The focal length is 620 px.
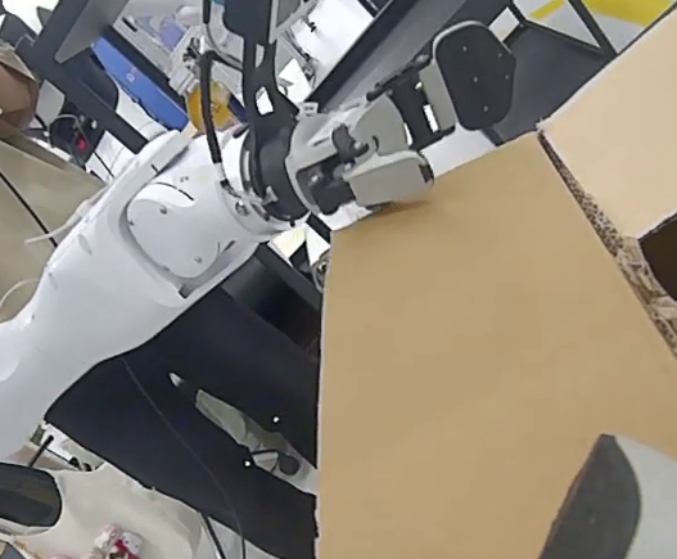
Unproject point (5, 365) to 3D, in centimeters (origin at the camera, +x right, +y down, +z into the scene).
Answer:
(-30.9, 8.0, 55.6)

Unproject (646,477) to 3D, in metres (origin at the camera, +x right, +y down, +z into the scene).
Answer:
(0.043, 0.028, 0.085)

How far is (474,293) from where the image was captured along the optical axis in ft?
0.864

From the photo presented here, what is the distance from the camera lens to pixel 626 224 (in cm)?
25.6

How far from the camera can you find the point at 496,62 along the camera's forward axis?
0.410 m

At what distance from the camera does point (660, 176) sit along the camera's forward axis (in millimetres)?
262

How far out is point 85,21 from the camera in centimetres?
77.0

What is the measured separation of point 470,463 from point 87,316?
43.4cm

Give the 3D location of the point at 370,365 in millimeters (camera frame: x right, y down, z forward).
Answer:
(14, 38, 263)

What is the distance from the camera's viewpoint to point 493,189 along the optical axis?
0.319m

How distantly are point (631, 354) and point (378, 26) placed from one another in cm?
88.6

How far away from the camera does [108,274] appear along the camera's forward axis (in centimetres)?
52.4

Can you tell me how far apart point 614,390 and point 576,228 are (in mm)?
89

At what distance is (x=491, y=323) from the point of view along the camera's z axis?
0.243m

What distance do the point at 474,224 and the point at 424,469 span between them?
13.7 cm

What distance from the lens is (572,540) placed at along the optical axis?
3.50 inches

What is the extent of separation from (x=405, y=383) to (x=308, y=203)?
0.195 metres
